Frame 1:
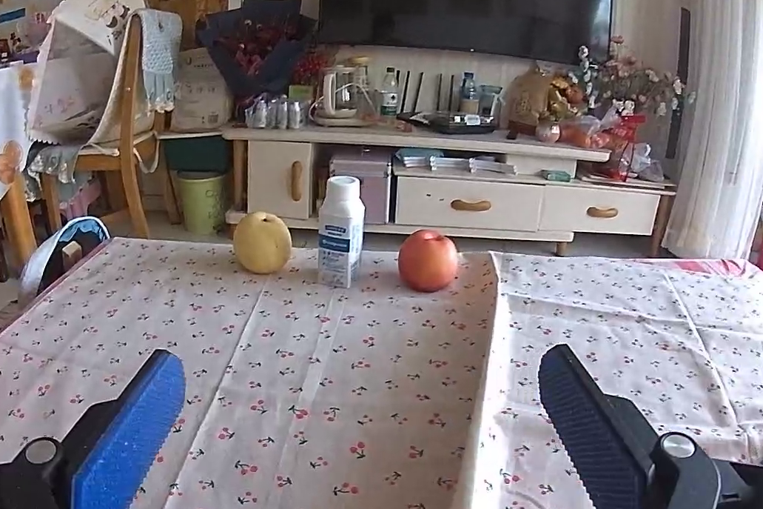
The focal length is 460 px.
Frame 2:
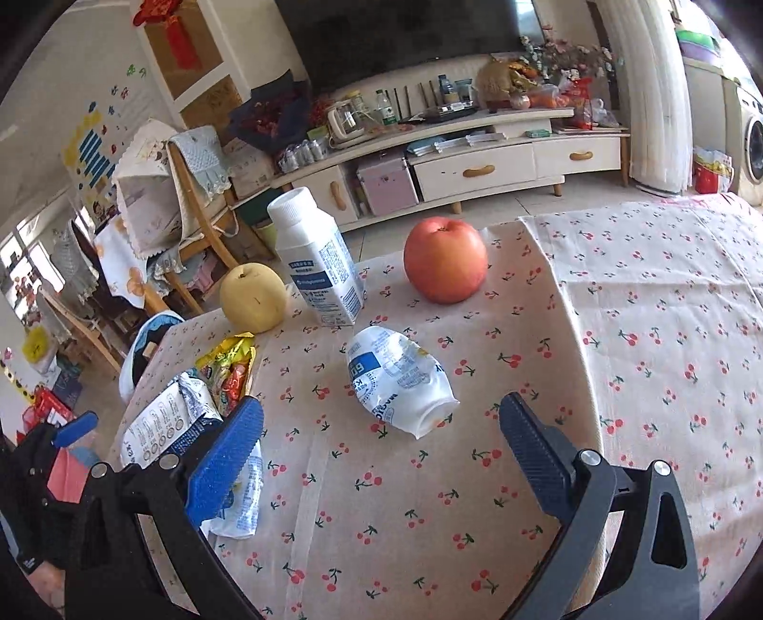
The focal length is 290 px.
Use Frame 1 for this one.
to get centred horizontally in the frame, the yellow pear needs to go right.
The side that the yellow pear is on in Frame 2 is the left.
